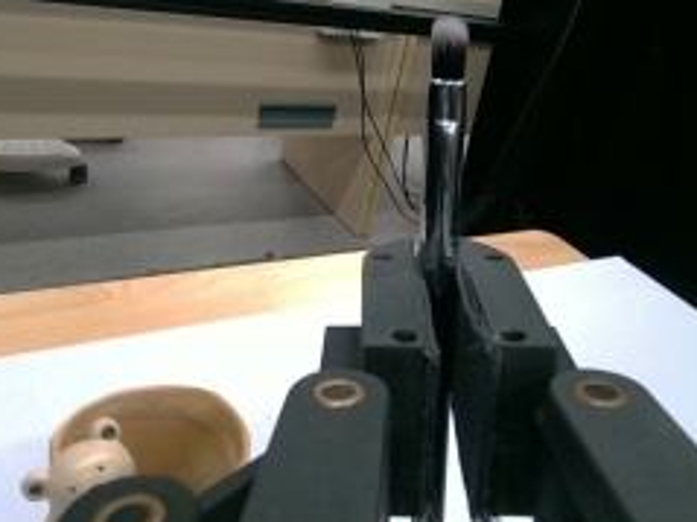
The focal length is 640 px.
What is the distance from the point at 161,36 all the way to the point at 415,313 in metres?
1.406

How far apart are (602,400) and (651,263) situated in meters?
1.556

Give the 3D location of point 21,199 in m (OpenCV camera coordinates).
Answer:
(-0.878, -0.165, 1.728)

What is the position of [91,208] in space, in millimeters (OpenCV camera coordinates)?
(-701, -144, 1755)

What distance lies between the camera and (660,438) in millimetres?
62

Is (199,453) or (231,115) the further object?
(231,115)

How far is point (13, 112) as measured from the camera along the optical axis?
130.0 centimetres

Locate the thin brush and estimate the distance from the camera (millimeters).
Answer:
(441, 144), 95 millimeters

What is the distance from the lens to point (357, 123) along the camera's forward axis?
1709mm

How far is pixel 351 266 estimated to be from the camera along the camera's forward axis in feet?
1.925

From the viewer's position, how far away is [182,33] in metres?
1.360

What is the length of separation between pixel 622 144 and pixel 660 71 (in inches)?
7.48

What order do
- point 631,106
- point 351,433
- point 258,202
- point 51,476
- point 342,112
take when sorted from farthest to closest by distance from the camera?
point 258,202, point 342,112, point 631,106, point 51,476, point 351,433

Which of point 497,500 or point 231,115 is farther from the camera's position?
point 231,115

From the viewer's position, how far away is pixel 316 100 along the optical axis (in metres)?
1.609

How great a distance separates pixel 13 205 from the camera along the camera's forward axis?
5.550ft

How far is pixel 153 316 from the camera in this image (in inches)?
18.77

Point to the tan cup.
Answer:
(144, 444)

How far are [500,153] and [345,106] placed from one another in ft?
1.372
